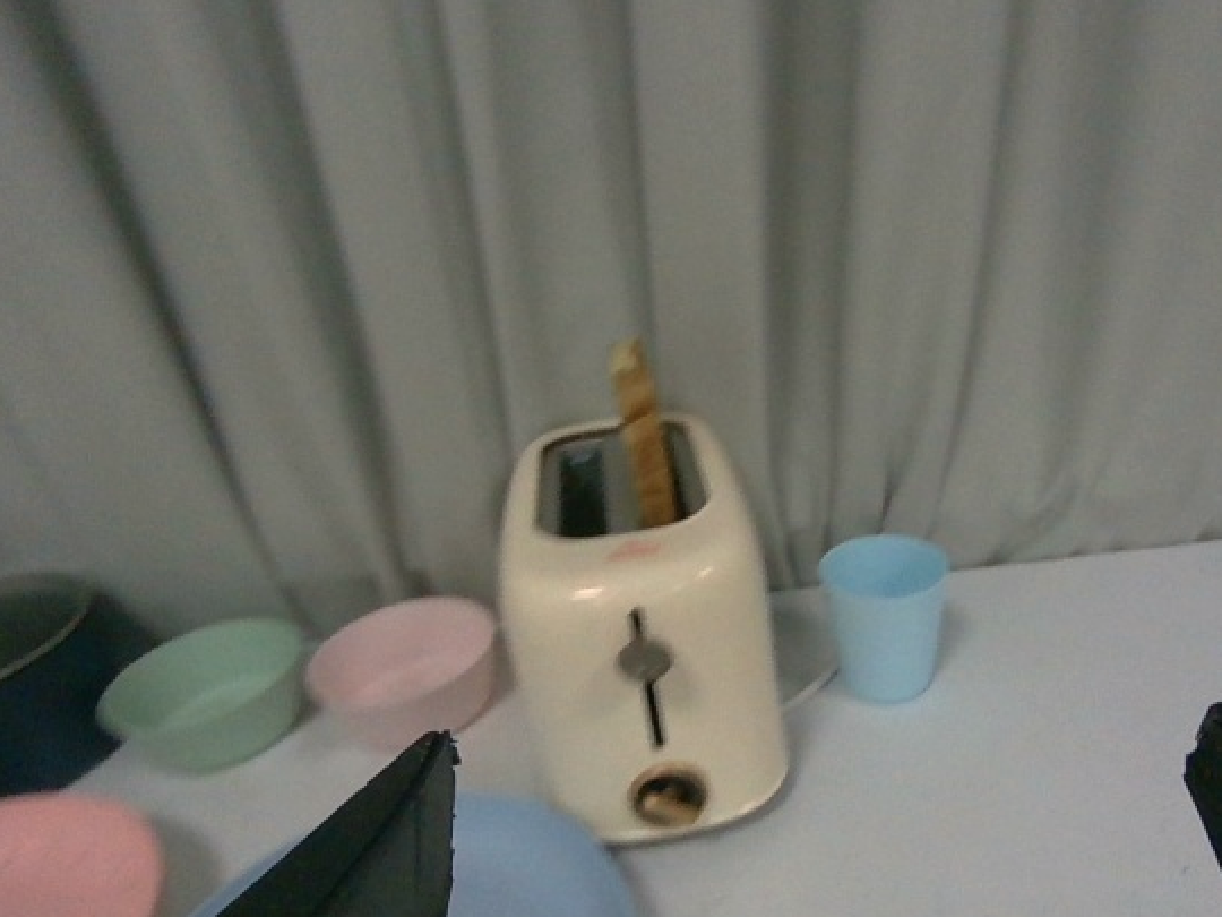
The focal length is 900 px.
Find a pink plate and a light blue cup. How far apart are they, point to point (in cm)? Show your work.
Pink plate: pixel (73, 863), depth: about 48.6 cm
Light blue cup: pixel (895, 655), depth: about 53.1 cm
Difference across the image: about 46.8 cm
Depth difference = 53.1 - 48.6 = 4.5 cm
Straight-line distance = sqrt(difference across the image^2 + depth difference^2) = sqrt(46.8^2 + 4.5^2) = 47.0 cm
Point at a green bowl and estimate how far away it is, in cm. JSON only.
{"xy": [241, 666], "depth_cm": 62.4}
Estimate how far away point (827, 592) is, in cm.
53.5
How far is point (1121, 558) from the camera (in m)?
0.67
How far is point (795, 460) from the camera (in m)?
0.61
